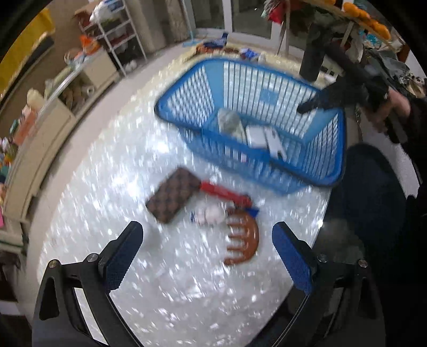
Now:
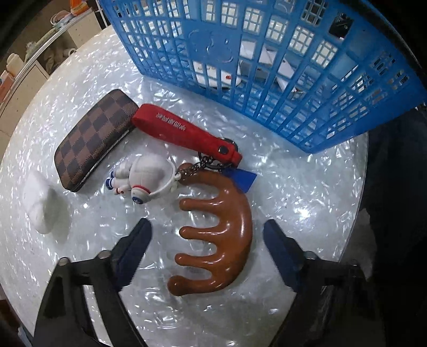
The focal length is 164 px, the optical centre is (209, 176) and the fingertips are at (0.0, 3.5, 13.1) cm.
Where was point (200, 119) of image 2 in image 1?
[231, 183]
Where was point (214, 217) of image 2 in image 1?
[242, 229]
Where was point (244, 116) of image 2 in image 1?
[252, 179]
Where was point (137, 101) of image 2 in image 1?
[198, 176]
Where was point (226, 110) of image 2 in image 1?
[243, 177]
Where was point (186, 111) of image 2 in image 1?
[223, 178]
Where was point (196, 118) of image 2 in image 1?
[229, 182]
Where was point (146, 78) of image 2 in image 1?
[195, 154]
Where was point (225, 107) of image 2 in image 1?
[243, 175]
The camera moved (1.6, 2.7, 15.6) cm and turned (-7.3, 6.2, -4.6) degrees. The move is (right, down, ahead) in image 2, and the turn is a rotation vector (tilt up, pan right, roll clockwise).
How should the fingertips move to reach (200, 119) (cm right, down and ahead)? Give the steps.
In image 1: (231, 183)
Lens distortion: small
Corrected for the turn = (231, 183) rotated by (7.3, -6.2, 4.6) degrees = (213, 163)
Parallax in y = 163 - 119 = 44 px
Pixels from centre = 163 - 176 = -13 px
Depth = (focal length × move down - pixels from centre × move ahead) / parallax = (164 × 2.7 - (-13) × 15.6) / 44 = (442.8 - (-202.8)) / 44 = 645.6 / 44 = 14.7 cm
Right of the camera ≈ -0.9 cm
Down from the camera ≈ -5.3 cm
From the fingertips = (right, down, depth) - fingertips = (-0.9, -5.3, 14.7) - (0.0, 3.5, 13.1) = (-0.9, -8.8, 1.6) cm
Is that point where the fingertips would close? no
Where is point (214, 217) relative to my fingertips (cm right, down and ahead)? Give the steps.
In image 1: (242, 229)
Lens distortion: small
Corrected for the turn = (242, 229) rotated by (7.3, -6.2, 4.6) degrees = (220, 208)
Parallax in y = 208 - 217 = -9 px, too small to triangulate
Estimated depth ≈ 12.0 cm
Right of the camera = (x - centre x) × depth / focal length = (214 - 209) × 12.0 / 164 = 0.4 cm
Down from the camera = (y - centre y) × depth / focal length = (217 - 176) × 12.0 / 164 = 3.0 cm
From the fingertips = (right, down, depth) - fingertips = (0.4, 3.0, 12.0) - (0.0, 3.5, 13.1) = (0.4, -0.5, -1.1) cm
Is that point where the fingertips would close? yes
